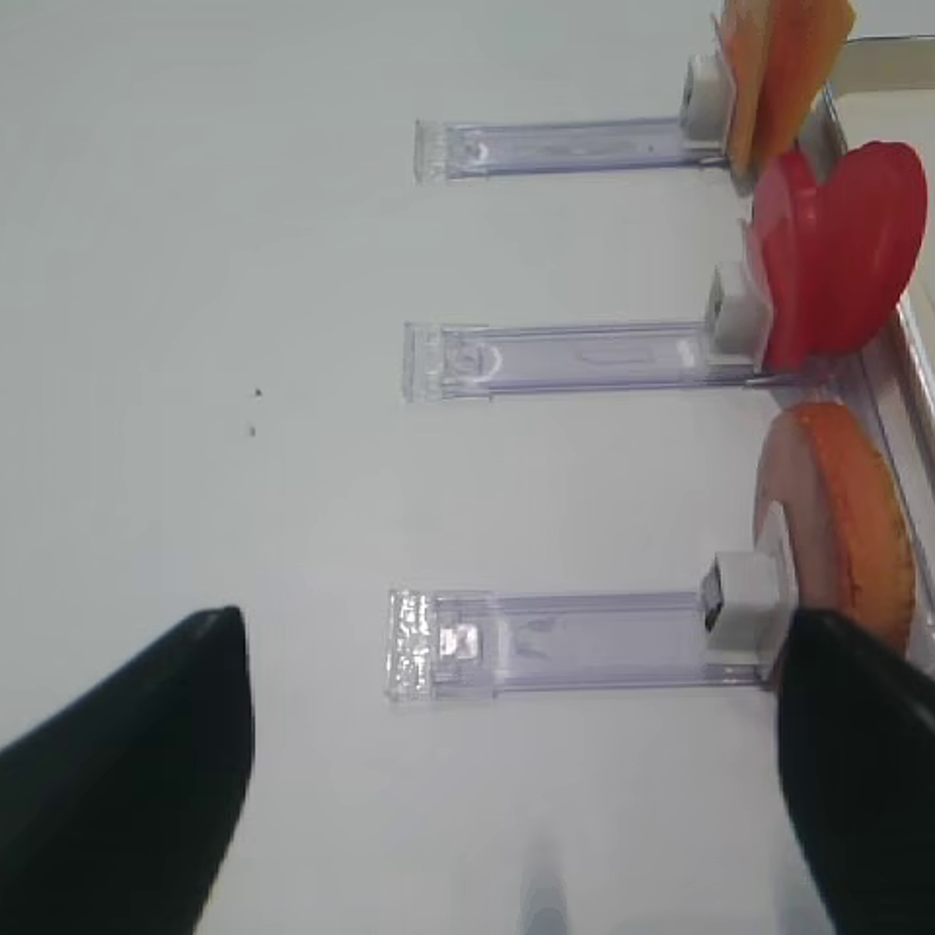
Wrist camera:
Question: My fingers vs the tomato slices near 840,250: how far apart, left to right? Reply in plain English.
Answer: Just about 12.4 cm right.

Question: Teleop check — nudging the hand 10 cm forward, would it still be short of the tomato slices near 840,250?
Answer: yes

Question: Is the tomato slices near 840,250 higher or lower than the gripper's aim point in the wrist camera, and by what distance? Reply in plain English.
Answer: 0.2 cm up.

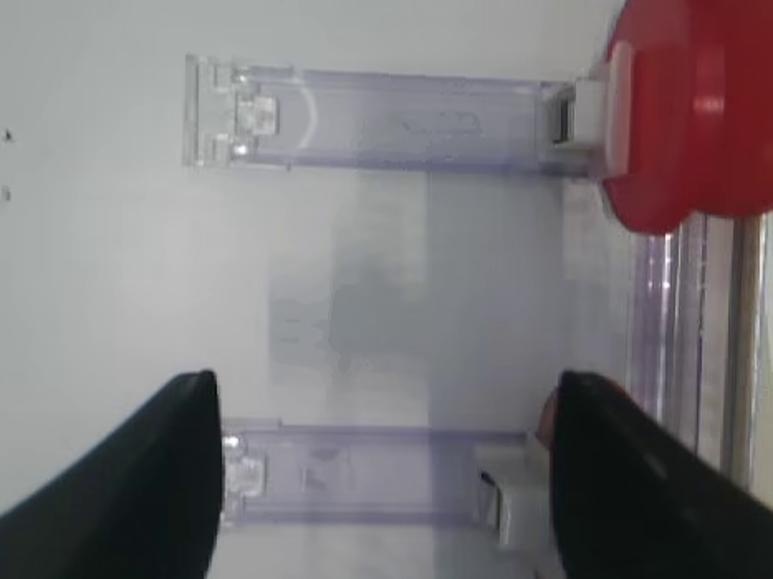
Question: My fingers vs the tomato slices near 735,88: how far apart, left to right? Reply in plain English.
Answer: Just about 10.6 cm right.

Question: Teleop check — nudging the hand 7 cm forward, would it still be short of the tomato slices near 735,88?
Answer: yes

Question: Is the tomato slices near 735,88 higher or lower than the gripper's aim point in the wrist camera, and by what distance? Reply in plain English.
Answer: 1.8 cm up.

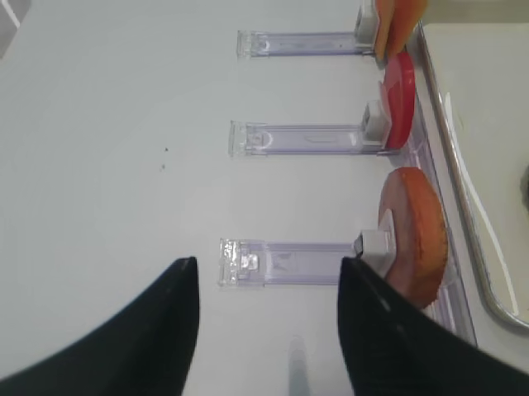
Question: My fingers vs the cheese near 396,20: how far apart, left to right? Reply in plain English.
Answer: Just about 12.9 cm right.

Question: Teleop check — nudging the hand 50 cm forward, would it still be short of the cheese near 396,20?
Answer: no

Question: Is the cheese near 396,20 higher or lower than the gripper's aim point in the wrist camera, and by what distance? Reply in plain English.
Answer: 7.1 cm up.

